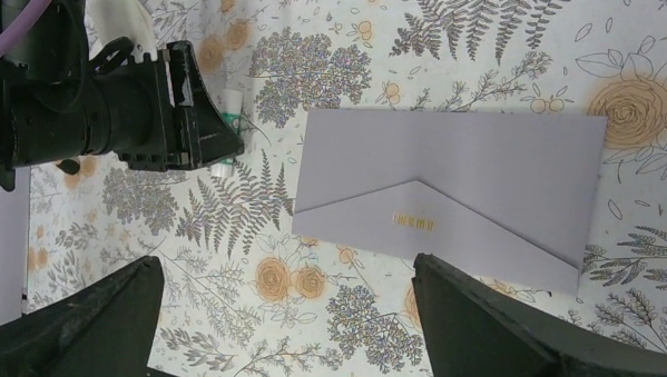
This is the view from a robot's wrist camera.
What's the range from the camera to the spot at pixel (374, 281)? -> 38 cm.
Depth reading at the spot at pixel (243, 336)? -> 44 cm.
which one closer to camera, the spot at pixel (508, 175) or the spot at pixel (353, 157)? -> The spot at pixel (508, 175).
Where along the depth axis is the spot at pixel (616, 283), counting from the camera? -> 30 cm.
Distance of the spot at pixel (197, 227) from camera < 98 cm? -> Yes.
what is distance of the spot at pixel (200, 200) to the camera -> 48 cm.
